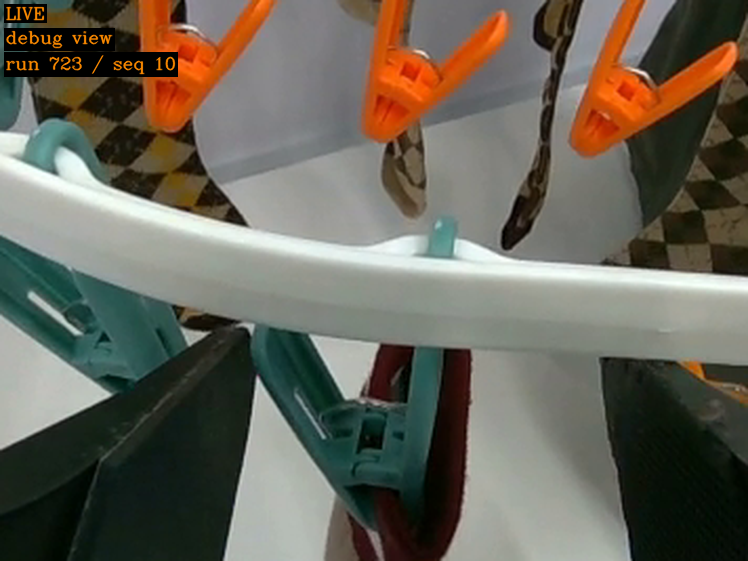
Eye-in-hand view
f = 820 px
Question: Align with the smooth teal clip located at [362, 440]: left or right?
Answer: Left.

